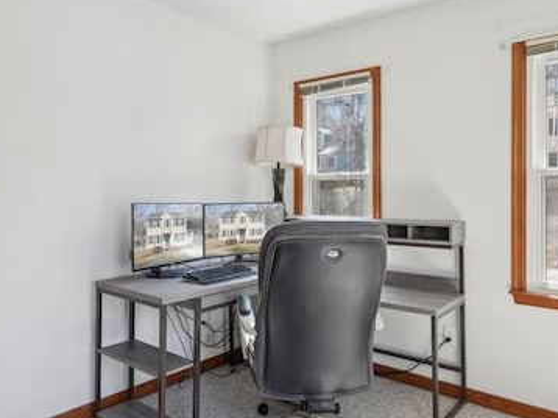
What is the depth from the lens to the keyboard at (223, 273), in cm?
260.0
